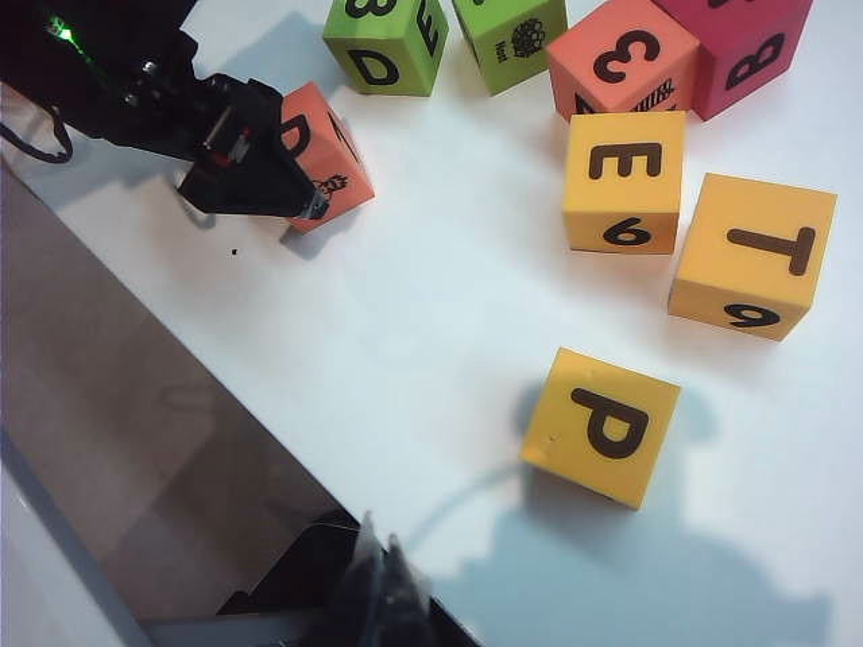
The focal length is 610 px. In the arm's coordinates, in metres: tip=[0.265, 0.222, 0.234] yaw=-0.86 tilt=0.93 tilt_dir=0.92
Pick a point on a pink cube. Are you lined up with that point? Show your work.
Pink cube: at (750, 37)
Where the gripper would land if lowered straight down: (543, 552)
Gap right in the image ≈ 0.108 m
Gap up in the image ≈ 0.222 m
Image right, in the arm's axes = (cos(yaw), sin(yaw)) = (cos(-0.86), sin(-0.86)) = (0.652, -0.758)
Image up, in the arm's axes = (-sin(yaw), cos(yaw)) = (0.758, 0.652)
Move = gap right × image right + gap up × image up = 0.108 × (0.652, -0.758) + 0.222 × (0.758, 0.652) = (0.239, 0.063) m
Target = tip + move = (0.265, 0.222) + (0.239, 0.063) = (0.504, 0.285) m
Distance to move = √(0.239² + 0.063²) = 0.247 m
Lined up (within 0.02 m)? 0.247 ≥ 0.02, so no
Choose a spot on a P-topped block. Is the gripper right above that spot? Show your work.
P-topped block: at (600, 421)
Where the gripper would land if lowered straight down: (543, 552)
Gap right in the image ≈ 0.031 m
Gap up in the image ≈ 0.051 m
Image right, in the arm's axes = (cos(yaw), sin(yaw)) = (cos(-0.86), sin(-0.86)) = (0.652, -0.758)
Image up, in the arm's axes = (-sin(yaw), cos(yaw)) = (0.758, 0.652)
Move = gap right × image right + gap up × image up = 0.031 × (0.652, -0.758) + 0.051 × (0.758, 0.652) = (0.059, 0.010) m
Target = tip + move = (0.265, 0.222) + (0.059, 0.010) = (0.324, 0.232) m
Distance to move = √(0.059² + 0.010²) = 0.060 m
Lined up (within 0.02 m)? 0.060 ≥ 0.02, so no
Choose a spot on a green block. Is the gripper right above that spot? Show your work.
Green block: at (384, 43)
Where the gripper would land if lowered straight down: (543, 552)
Gap right in the image ≈ -0.070 m
Gap up in the image ≈ 0.261 m
Image right, in the arm's axes = (cos(yaw), sin(yaw)) = (cos(-0.86), sin(-0.86)) = (0.652, -0.758)
Image up, in the arm's axes = (-sin(yaw), cos(yaw)) = (0.758, 0.652)
Move = gap right × image right + gap up × image up = -0.070 × (0.652, -0.758) + 0.261 × (0.758, 0.652) = (0.152, 0.223) m
Target = tip + move = (0.265, 0.222) + (0.152, 0.223) = (0.417, 0.445) m
Distance to move = √(0.152² + 0.223²) = 0.270 m
Lined up (within 0.02 m)? 0.270 ≥ 0.02, so no
